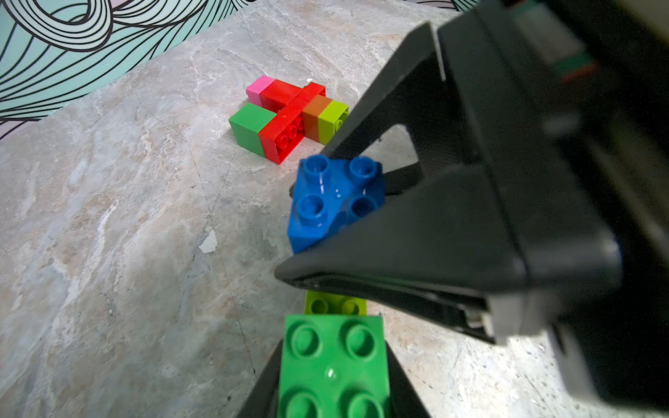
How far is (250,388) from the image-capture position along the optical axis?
150 mm

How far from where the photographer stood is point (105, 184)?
0.239 m

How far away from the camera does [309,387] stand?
0.214 ft

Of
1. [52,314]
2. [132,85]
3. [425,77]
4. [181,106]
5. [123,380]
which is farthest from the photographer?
[132,85]

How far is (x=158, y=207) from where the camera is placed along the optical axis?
223 mm

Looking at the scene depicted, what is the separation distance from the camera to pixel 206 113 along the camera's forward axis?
29.5 cm

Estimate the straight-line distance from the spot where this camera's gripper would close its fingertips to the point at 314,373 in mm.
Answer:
30

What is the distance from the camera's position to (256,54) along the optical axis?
0.371 m

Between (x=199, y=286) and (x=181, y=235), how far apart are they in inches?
2.00

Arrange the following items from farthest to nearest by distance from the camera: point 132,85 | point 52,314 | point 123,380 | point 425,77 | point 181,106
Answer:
point 132,85 > point 181,106 > point 52,314 > point 123,380 > point 425,77

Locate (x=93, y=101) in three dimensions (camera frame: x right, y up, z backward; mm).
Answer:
(-317, 141, -315)

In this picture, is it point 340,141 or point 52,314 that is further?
point 52,314

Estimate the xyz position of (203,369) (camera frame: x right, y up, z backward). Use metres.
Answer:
(-0.084, -0.097, -0.156)

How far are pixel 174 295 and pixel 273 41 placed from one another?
388mm

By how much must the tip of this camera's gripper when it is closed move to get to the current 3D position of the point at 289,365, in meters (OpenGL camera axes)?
(-0.012, 0.010, 0.028)

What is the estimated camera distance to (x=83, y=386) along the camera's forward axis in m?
0.152

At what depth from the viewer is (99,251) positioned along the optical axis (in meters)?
0.201

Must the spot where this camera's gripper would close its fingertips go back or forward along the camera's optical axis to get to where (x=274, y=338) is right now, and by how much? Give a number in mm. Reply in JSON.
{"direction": "forward", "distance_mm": 69}

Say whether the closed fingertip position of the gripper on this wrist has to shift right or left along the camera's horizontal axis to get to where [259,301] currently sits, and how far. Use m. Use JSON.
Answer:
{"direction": "left", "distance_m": 0.053}

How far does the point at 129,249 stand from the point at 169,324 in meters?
0.079

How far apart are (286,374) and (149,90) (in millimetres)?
403

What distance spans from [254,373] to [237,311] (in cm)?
4.1

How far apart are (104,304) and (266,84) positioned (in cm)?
24.5

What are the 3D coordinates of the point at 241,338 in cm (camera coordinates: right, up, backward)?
(-6.2, -8.2, -16.5)

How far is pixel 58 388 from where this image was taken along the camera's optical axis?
152 millimetres

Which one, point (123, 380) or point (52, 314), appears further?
point (52, 314)
